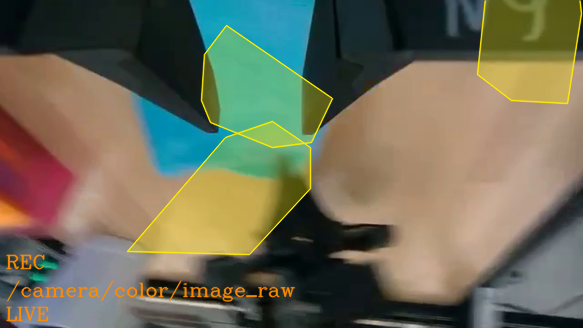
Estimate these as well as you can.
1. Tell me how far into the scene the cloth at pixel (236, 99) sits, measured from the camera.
24 cm
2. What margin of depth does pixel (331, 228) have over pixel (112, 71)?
20 cm
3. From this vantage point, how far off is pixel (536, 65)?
19 cm
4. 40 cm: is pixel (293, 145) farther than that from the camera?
No
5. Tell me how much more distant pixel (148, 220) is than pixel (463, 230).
9 cm
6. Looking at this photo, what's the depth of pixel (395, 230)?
37 cm
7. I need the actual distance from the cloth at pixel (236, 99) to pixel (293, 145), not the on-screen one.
7 cm
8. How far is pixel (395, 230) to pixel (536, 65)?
24 cm
